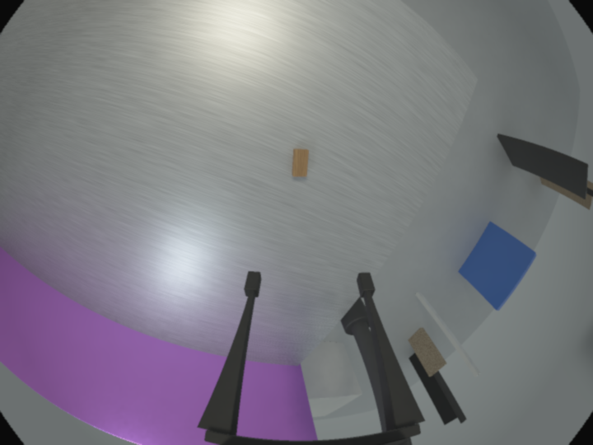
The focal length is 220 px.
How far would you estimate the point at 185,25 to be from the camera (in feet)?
0.724

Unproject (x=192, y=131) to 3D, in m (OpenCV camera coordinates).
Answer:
(-0.170, -0.149, 0.308)

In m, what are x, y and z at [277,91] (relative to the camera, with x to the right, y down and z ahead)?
(-0.030, -0.209, 0.304)

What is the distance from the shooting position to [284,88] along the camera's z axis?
304 millimetres

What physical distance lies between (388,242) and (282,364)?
54.6 centimetres

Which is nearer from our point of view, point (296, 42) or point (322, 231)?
point (296, 42)

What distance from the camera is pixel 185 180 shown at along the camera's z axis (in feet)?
1.120

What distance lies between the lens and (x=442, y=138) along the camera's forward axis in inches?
15.03

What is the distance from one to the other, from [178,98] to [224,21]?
0.499 ft

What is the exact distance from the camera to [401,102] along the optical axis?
0.338 m

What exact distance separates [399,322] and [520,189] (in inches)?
77.57

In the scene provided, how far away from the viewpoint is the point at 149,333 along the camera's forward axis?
496 mm

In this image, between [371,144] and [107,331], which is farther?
[107,331]

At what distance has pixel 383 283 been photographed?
1.502 m

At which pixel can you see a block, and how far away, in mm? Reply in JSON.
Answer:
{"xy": [300, 162], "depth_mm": 350}

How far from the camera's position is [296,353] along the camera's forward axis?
2.043 feet

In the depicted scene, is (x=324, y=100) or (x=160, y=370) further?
(x=160, y=370)

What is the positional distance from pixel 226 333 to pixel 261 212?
0.374 meters
